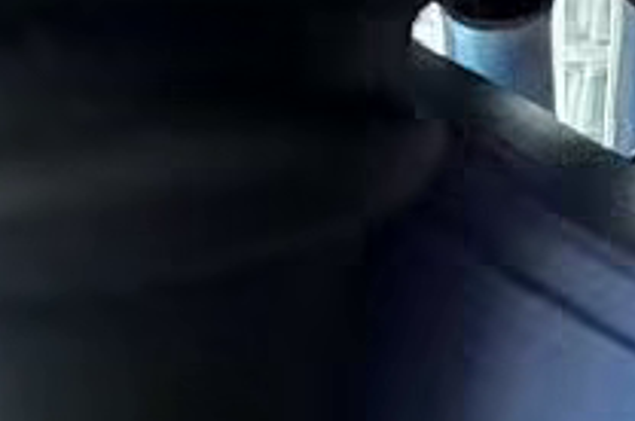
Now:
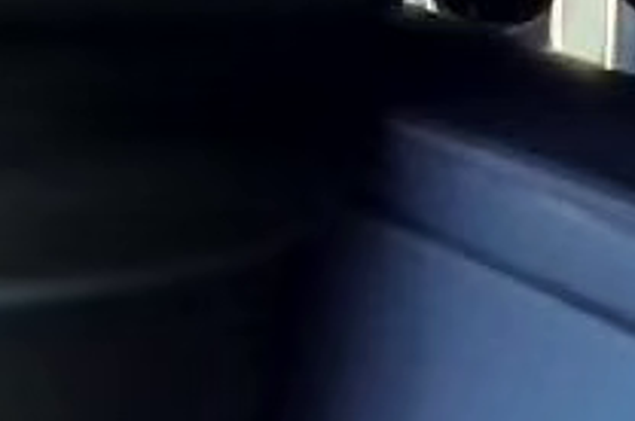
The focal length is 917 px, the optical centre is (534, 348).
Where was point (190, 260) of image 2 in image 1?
on the gripper
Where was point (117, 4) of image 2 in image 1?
on the gripper
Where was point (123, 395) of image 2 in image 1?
on the gripper
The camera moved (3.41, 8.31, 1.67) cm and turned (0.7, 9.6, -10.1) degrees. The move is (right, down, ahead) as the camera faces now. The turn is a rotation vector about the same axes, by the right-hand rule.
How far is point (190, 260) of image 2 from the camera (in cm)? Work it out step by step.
Same point in image 1: it moves with the camera, so can't triangulate
Estimated depth ≈ 6.5 cm
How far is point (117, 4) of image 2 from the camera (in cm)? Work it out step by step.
Same point in image 1: it moves with the camera, so can't triangulate
Estimated depth ≈ 5.5 cm
